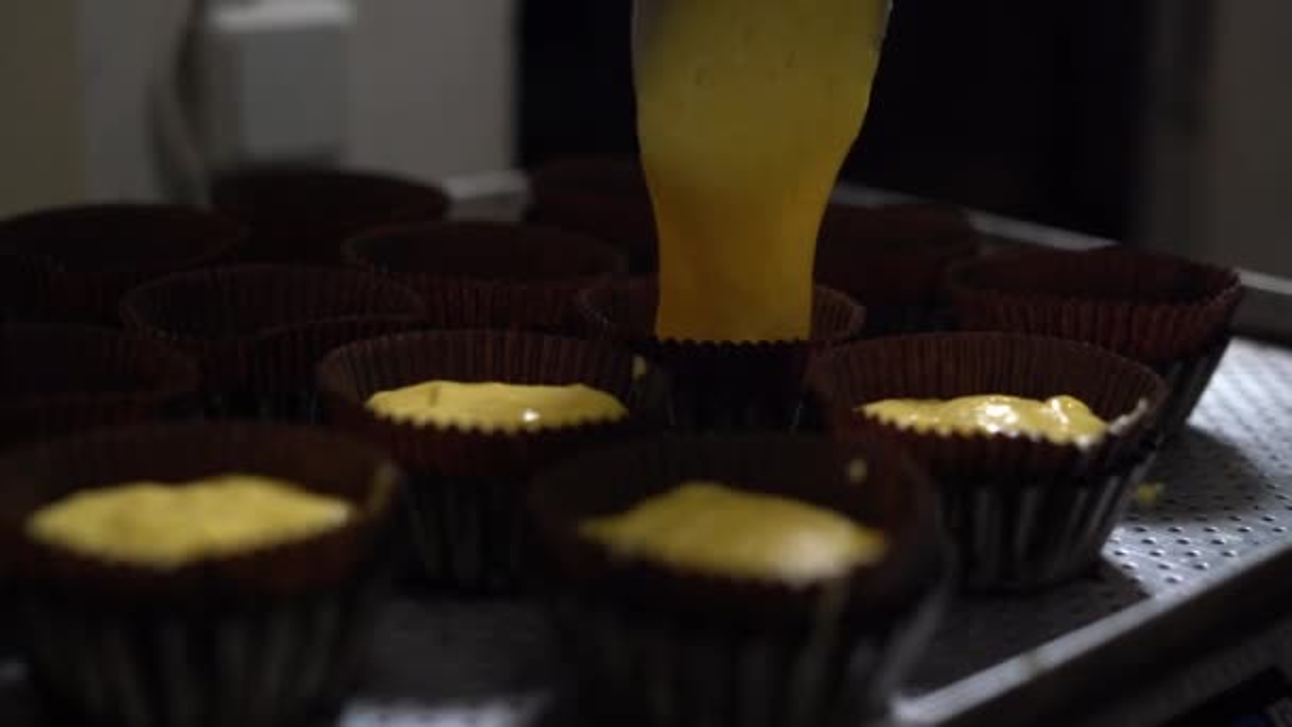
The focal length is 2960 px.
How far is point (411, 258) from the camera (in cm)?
70.5
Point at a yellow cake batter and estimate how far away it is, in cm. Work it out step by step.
Location: (185, 521)
Opposite edges: (28, 530), (351, 509)
Size in pixels = √((351 - 28)² + (530 - 509)²) = 324 px
Real size ≈ 5.6 cm
Depth = focal length × real size / size in pixels = 2960 × 5.6 / 324 = 51.2 cm
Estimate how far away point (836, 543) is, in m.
0.516
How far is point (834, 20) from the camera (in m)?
0.593
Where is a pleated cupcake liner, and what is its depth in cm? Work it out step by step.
Location: (993, 377)
Opposite edges: (810, 385), (1154, 415)
Size in pixels = √((1154 - 810)² + (415 - 385)²) = 345 px
Real size ≈ 7.1 cm
Depth = focal length × real size / size in pixels = 2960 × 7.1 / 345 = 60.9 cm
